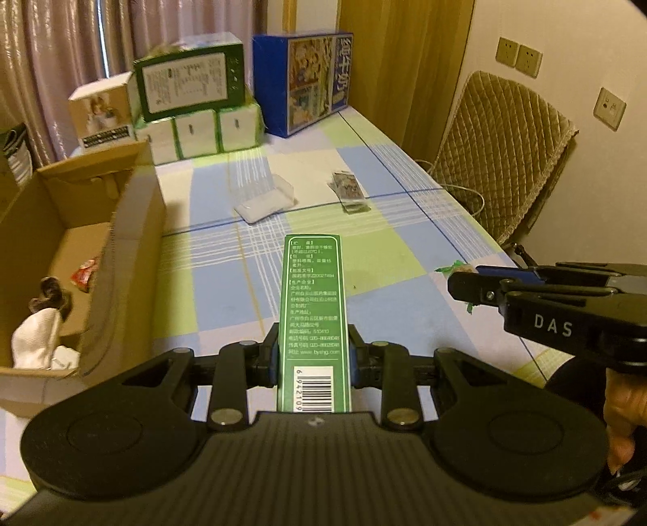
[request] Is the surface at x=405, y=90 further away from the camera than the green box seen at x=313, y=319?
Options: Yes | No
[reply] Yes
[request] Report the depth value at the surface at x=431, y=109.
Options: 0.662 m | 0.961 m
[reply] 0.961 m
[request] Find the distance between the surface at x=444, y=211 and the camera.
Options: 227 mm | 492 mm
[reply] 492 mm
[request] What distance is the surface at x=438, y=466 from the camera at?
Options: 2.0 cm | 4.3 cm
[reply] 4.3 cm
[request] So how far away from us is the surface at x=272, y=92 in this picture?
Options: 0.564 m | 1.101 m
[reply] 0.564 m
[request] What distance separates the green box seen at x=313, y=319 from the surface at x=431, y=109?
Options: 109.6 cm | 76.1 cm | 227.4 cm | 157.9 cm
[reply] 109.6 cm
